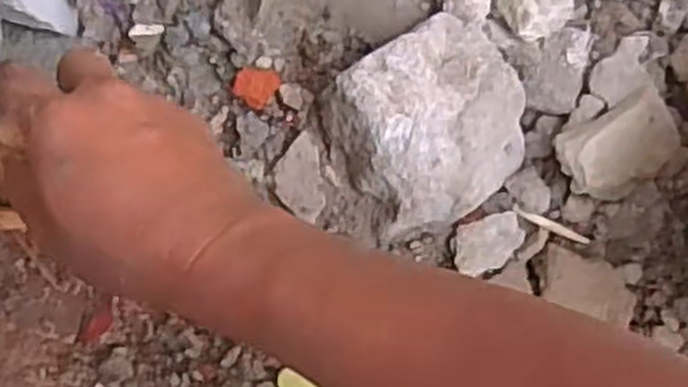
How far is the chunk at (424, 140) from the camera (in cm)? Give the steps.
Opposite edges: (345, 179), (517, 72)
Physical size ≈ 12.0 cm
Apparent size = √((517 − 345)² + (179 − 72)²) = 203 px
Focal length ≈ 850 px
Depth = focal length × physical size ÷ apparent size = 850 × 12.0 ÷ 203 = 50.2 cm
